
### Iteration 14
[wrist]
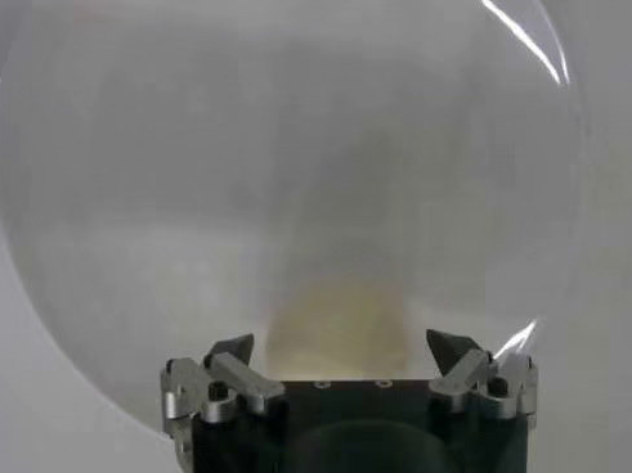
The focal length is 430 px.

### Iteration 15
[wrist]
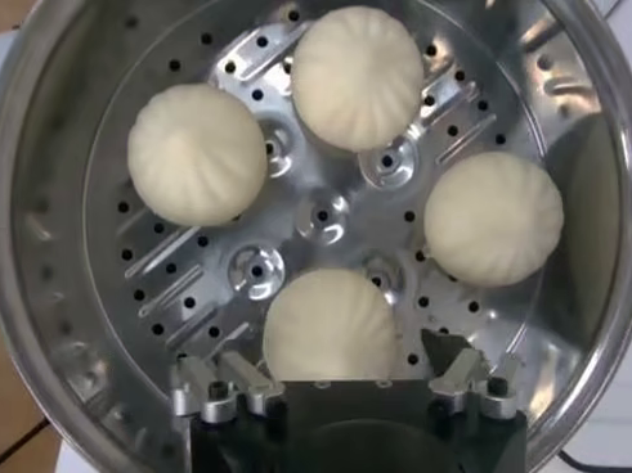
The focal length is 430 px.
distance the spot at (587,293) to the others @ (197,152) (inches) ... 8
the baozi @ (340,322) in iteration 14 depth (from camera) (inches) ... 10
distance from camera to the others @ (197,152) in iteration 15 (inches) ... 8
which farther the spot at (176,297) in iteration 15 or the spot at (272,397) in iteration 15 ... spot at (176,297) in iteration 15
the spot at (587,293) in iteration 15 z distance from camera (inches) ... 8
